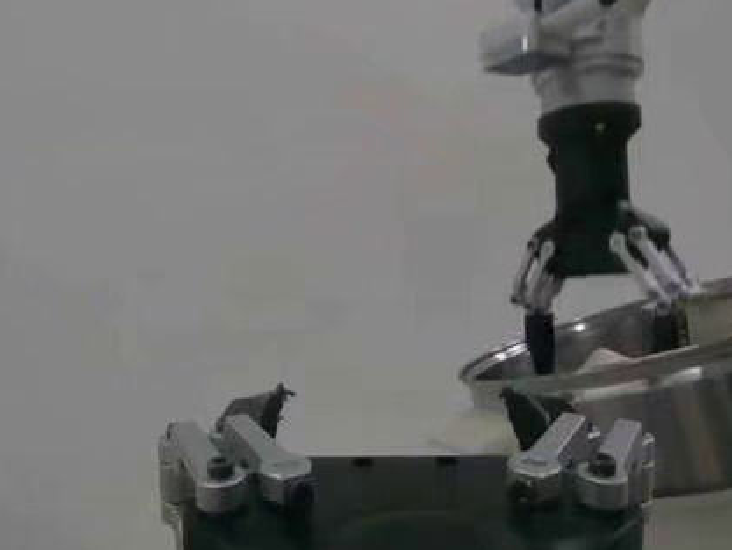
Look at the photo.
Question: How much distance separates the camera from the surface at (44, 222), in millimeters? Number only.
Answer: 665

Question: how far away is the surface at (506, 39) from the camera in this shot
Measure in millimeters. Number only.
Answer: 348

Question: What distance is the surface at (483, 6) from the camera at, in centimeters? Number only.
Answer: 76.8

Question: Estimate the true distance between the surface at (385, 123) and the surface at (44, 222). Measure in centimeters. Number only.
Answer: 42.5

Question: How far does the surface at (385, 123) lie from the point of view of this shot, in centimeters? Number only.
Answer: 73.7

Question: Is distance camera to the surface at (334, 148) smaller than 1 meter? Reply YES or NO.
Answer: YES

